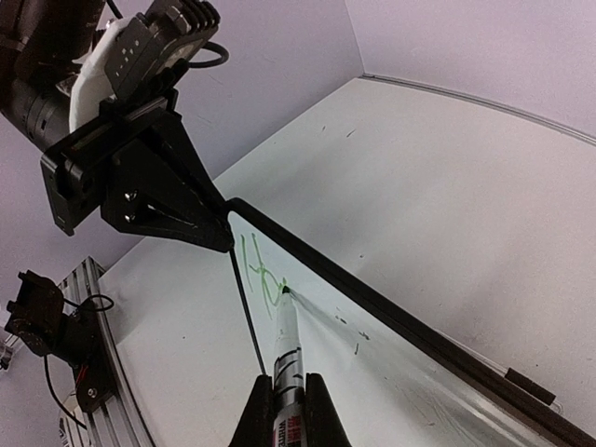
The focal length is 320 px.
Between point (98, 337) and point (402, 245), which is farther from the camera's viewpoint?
point (98, 337)

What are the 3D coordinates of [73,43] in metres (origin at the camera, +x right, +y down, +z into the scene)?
(-0.134, -0.112, 0.144)

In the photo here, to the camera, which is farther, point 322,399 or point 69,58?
point 69,58

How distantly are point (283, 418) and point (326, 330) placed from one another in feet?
0.181

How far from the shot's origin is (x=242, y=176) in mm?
565

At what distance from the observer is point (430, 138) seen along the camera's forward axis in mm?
464

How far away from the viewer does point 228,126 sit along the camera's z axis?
1.927 ft

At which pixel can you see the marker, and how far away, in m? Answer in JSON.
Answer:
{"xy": [287, 328], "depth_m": 0.115}

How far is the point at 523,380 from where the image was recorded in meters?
0.208

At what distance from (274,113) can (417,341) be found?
613mm

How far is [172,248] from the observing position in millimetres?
502

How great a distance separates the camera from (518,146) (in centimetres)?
38.7

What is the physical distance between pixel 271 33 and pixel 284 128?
0.195 meters

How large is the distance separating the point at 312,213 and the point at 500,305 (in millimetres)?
270

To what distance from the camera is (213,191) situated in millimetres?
175

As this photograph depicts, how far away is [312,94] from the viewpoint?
66.7cm

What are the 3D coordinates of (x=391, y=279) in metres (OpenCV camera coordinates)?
(0.109, 0.060, 0.334)

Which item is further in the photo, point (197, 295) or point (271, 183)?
point (271, 183)
